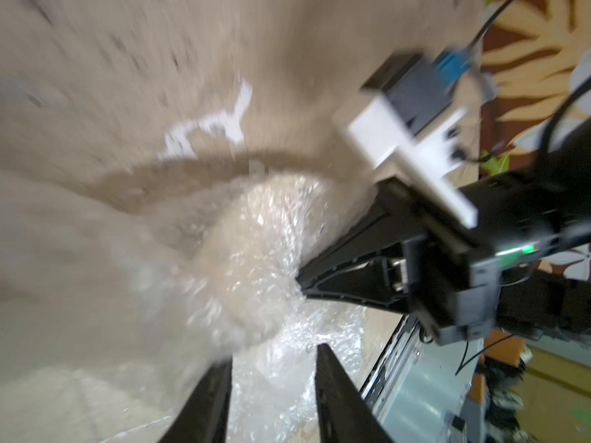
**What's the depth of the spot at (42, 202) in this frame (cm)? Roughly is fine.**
It's 9cm away.

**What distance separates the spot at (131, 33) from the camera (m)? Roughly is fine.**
0.10m from the camera.

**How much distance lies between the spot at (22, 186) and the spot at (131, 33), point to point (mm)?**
roughly 72mm

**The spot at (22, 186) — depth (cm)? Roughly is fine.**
Maybe 8cm.

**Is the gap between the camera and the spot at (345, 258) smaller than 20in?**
Yes.

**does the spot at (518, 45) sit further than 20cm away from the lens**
Yes.

